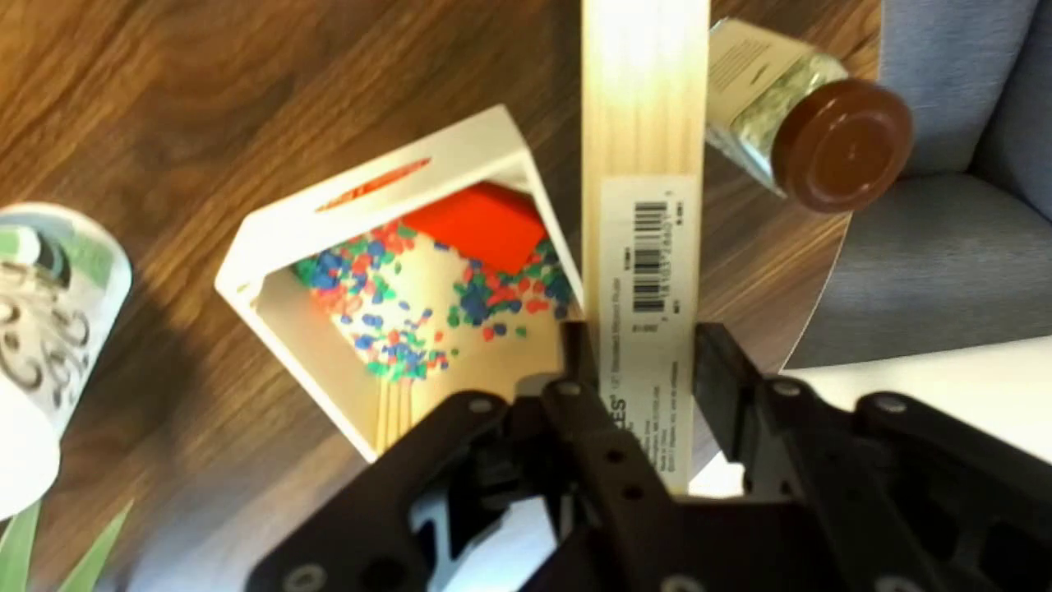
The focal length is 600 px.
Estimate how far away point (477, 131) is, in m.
0.258
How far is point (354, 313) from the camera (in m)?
0.308
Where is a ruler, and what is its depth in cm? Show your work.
Position in the image: (644, 35)
Edge pixels: (583, 246), (699, 246)
Size in the image = 699 - 583 = 116 px
Real size ≈ 3.1 cm
Distance from the camera = focal length * real size / size in the image = 600 * 3.1 / 116 = 16.0 cm
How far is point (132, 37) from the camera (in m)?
0.235
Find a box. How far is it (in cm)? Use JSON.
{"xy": [385, 196], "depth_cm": 23.5}
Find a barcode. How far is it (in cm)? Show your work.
Position in the image: (648, 280)
Edge pixels: (649, 312), (651, 202)
Size in the image = sqrt((651 - 649)^2 + (312 - 202)^2) = 110 px
Real size ≈ 3.0 cm
Distance from the camera = focal length * real size / size in the image = 600 * 3.0 / 110 = 16.4 cm
